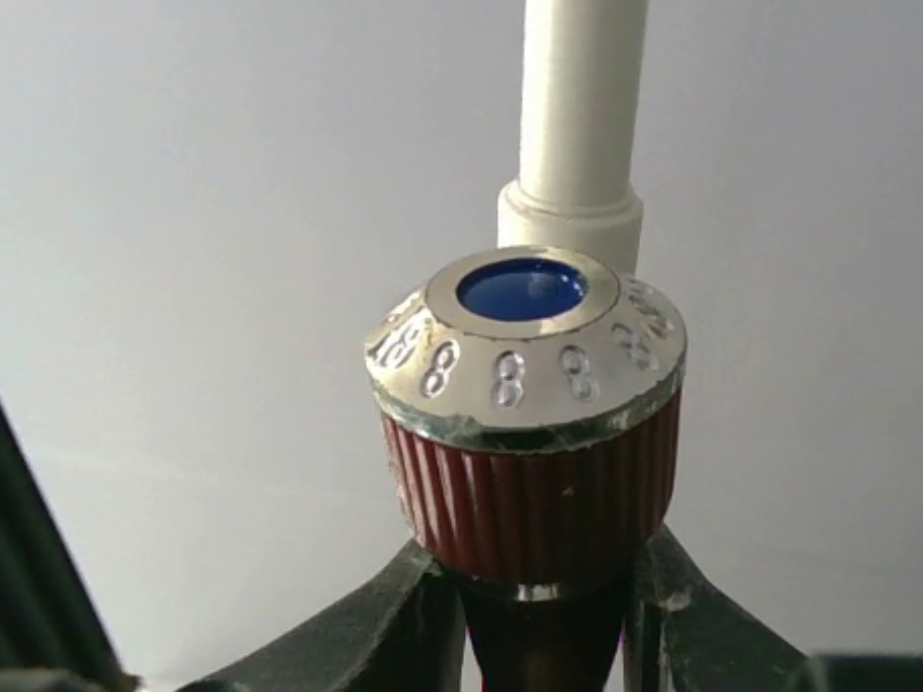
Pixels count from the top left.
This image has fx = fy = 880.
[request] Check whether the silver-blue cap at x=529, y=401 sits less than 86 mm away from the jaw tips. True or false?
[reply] true
